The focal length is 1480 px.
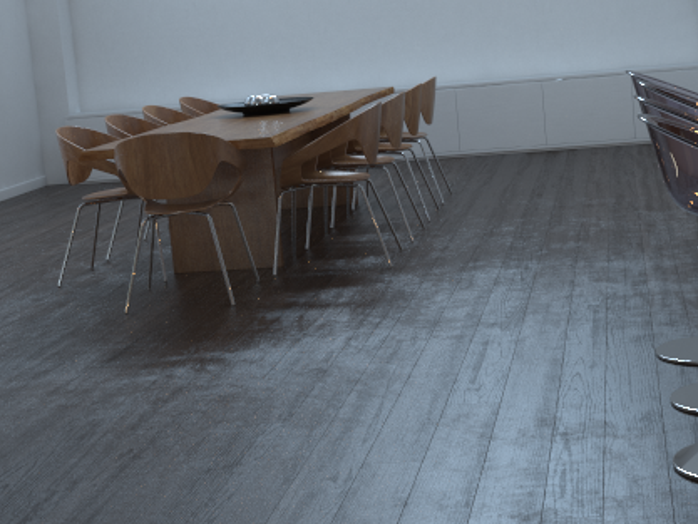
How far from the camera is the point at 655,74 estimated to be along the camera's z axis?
40.3 ft

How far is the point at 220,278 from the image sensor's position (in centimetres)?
772

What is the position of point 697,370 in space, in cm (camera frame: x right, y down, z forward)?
(118, 37, 504)

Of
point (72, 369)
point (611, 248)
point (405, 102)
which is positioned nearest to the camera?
point (72, 369)

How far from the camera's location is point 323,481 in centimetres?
422

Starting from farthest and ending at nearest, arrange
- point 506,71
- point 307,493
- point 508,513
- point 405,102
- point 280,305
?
point 506,71 → point 405,102 → point 280,305 → point 307,493 → point 508,513

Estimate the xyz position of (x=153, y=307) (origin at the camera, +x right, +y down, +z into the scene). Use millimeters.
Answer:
(-934, 214, 7096)

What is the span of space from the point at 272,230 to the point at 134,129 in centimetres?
154

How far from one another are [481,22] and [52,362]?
7.66 meters

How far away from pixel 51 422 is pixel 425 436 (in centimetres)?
138

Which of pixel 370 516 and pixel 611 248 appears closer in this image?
pixel 370 516

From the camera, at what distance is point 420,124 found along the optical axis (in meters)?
12.7

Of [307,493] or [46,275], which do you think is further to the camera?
[46,275]

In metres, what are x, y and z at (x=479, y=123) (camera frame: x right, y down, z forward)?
(1.11, -1.19, 12.63)

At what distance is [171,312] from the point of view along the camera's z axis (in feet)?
22.7

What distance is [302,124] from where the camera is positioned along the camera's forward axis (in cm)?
779

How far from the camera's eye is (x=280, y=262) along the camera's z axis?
25.9 ft

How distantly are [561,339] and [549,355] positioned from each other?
0.86 feet

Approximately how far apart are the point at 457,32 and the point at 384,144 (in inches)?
150

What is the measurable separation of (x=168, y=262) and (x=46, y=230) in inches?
86.9

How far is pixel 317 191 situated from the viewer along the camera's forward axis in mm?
10244

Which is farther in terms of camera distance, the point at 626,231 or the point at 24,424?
the point at 626,231

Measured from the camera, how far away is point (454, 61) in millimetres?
13027
